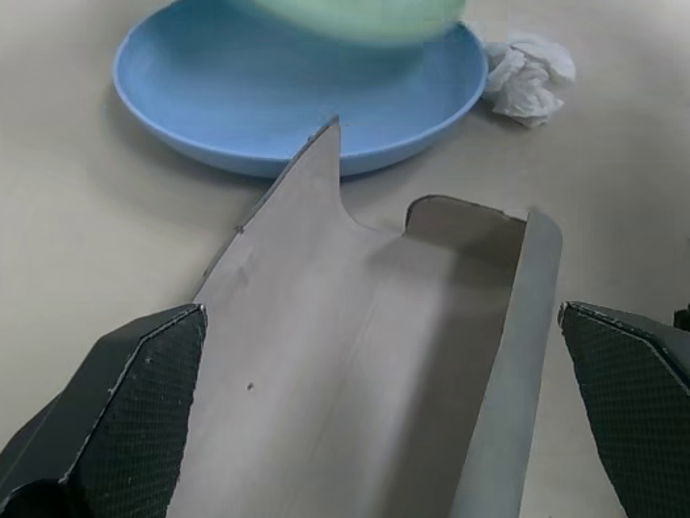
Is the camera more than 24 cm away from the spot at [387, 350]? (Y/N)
N
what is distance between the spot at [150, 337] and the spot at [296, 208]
Approximately 10.6 cm
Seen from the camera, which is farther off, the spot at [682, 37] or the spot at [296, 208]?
The spot at [682, 37]
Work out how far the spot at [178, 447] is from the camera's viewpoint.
Approximately 8.3 cm
